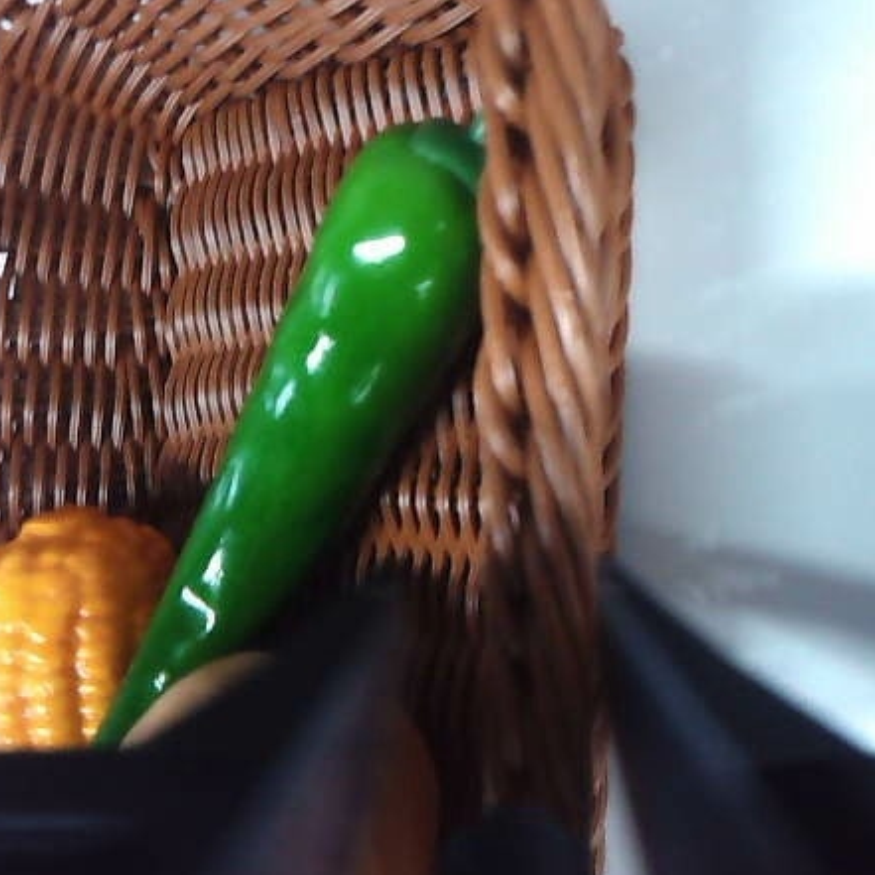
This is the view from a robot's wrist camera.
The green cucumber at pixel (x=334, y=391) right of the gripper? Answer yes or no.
No.

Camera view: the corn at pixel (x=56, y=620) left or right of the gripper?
left

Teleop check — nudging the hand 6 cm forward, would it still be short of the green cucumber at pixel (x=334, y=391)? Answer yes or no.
No.

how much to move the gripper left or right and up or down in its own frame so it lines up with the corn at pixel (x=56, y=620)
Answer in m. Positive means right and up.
(-0.095, -0.041)

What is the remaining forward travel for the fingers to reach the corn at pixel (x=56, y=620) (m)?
0.050

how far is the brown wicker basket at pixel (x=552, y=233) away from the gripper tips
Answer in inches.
2.1

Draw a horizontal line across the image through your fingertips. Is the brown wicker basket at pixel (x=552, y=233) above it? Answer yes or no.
Yes.

